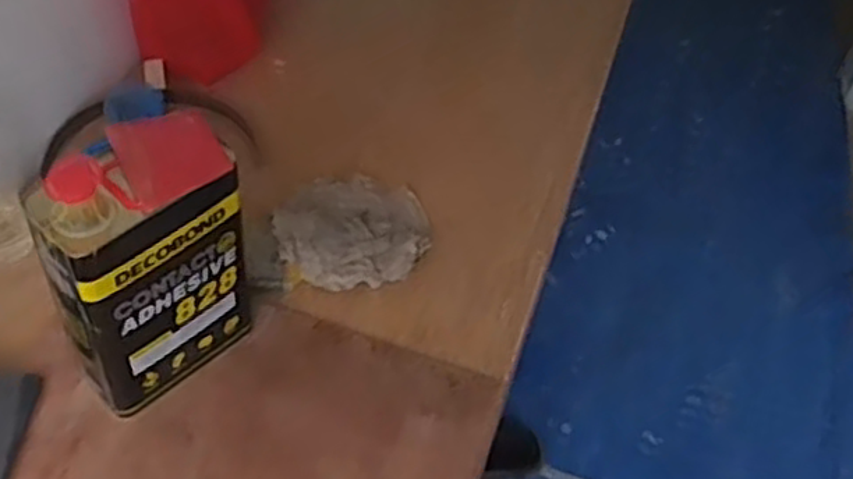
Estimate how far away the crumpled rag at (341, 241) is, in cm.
103.2
